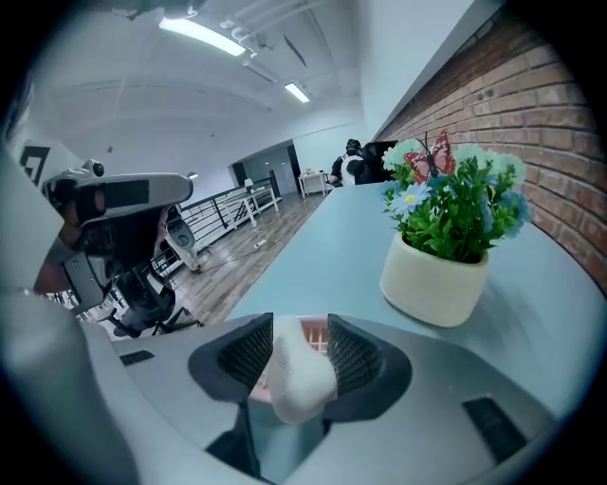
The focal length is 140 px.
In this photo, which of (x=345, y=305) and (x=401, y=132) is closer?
(x=345, y=305)

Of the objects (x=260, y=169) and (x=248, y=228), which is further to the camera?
(x=260, y=169)

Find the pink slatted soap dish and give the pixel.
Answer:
[315,332]

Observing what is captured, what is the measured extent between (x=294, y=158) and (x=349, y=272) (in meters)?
5.479

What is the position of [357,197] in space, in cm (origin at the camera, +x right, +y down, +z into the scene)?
(27.1, -22.8, 65.5)

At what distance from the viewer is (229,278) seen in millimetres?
1796

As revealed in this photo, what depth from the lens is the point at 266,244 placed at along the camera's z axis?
2405 mm

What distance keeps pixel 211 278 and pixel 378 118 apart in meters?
3.665

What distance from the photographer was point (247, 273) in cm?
179.7

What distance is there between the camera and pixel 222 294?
1.530m

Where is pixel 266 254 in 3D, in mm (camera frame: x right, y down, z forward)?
(-536, 157, 2110)

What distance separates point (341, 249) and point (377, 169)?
121.2 centimetres

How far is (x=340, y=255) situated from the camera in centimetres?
28.8

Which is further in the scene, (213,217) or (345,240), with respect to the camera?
(213,217)

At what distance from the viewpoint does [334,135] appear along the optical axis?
391.5 centimetres

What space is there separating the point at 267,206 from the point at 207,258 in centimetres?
306.7

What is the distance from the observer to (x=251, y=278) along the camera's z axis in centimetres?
168.1

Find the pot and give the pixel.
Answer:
[437, 275]

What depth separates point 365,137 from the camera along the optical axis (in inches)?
144.52
